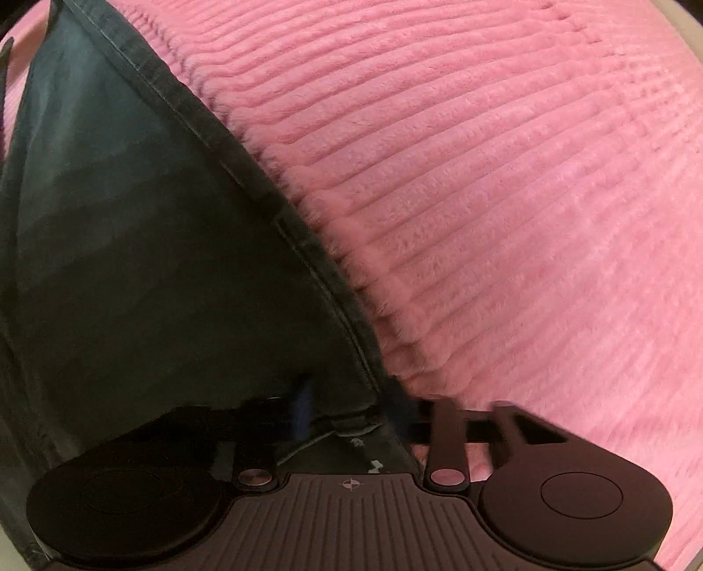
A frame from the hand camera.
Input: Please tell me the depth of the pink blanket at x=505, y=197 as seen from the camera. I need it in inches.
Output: The pink blanket at x=505, y=197 sits about 5.8 in away.
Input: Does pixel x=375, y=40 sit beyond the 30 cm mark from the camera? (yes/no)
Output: no
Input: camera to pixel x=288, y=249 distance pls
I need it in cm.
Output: The camera is 14.4 cm from pixel x=288, y=249.
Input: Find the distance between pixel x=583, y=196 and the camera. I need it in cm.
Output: Somewhere near 15.7 cm.
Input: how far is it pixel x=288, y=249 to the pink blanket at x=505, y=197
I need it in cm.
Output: ~11.2 cm
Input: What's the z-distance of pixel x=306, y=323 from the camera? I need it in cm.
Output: 14.5 cm or so.
